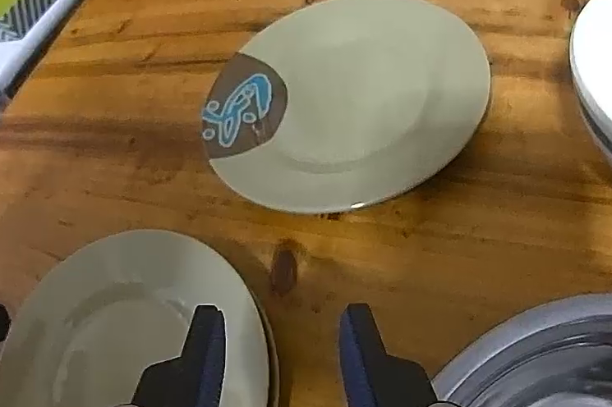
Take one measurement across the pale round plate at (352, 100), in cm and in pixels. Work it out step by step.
True span ≈ 14.8 cm
Edges: (206, 149), (486, 56)
Apparent span = √((486 − 206)² + (149 − 56)²) = 295 px
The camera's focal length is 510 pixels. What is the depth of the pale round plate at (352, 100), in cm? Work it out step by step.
Depth = focal length × true span ÷ apparent span = 510 × 14.8 ÷ 295 = 25.6 cm
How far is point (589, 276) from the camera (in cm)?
17.1
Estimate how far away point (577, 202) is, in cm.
18.8
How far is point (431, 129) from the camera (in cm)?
22.0
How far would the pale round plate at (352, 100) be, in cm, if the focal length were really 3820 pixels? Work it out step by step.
Depth = focal length × true span ÷ apparent span = 3820 × 14.8 ÷ 295 = 191.6 cm
